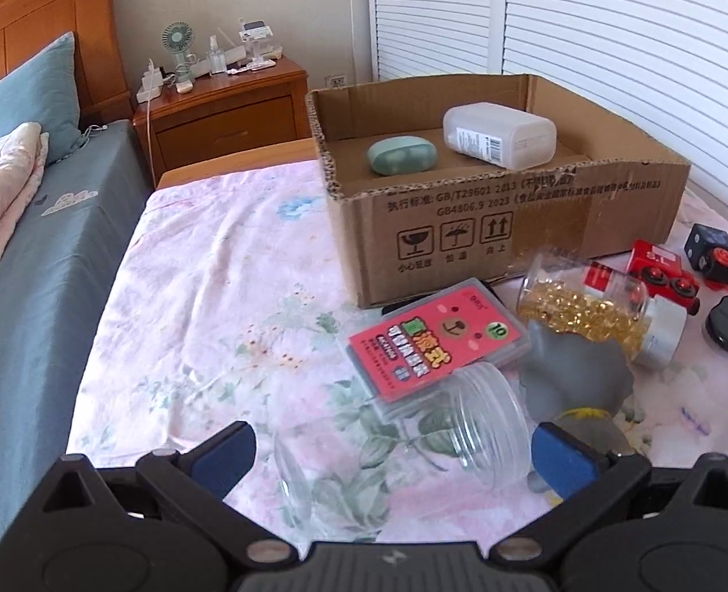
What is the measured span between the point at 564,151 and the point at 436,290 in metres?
0.241

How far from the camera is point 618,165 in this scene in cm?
21.6

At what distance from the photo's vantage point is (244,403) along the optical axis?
215 mm

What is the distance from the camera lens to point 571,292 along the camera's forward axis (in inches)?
7.91

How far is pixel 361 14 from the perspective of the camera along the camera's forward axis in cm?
128.6

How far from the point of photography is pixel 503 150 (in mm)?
317

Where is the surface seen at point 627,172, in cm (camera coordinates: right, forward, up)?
(16.2, 22.1, 8.1)

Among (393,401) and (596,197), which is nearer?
(393,401)

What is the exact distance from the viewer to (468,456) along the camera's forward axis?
0.180 meters

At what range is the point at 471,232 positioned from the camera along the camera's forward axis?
23.0 centimetres

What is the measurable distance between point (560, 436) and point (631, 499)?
43 millimetres

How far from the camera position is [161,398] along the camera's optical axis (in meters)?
0.220

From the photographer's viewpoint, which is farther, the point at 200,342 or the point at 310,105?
the point at 310,105

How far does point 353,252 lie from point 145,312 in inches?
6.42

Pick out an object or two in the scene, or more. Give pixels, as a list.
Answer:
- clear jar (399, 456)

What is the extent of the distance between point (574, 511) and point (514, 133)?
1.008 ft

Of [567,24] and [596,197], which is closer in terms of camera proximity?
[596,197]

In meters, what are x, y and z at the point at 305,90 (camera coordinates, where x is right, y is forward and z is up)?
(-0.166, 1.058, 0.560)
